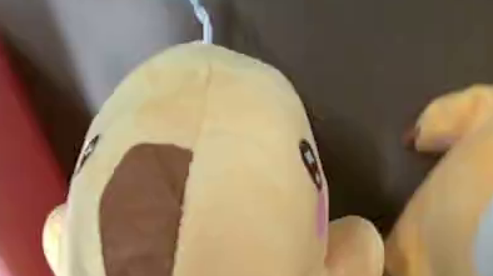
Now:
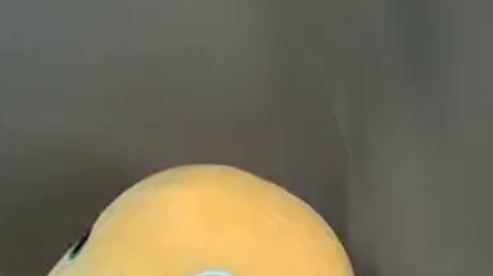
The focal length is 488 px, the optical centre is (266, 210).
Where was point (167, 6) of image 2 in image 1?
out of view
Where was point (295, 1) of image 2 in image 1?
out of view
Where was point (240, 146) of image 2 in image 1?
out of view
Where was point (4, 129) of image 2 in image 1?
out of view
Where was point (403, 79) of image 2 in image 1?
out of view
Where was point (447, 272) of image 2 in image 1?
out of view
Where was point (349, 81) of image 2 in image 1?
out of view
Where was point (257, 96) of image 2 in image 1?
out of view
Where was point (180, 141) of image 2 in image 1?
out of view
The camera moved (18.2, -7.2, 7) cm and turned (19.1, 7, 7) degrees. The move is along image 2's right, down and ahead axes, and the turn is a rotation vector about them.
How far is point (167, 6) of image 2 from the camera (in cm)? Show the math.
Same point in image 1: out of view, so can't triangulate
Depth by eye: about 20.5 cm
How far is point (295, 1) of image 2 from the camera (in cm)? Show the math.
Same point in image 1: out of view, so can't triangulate
Depth by eye: about 21.2 cm
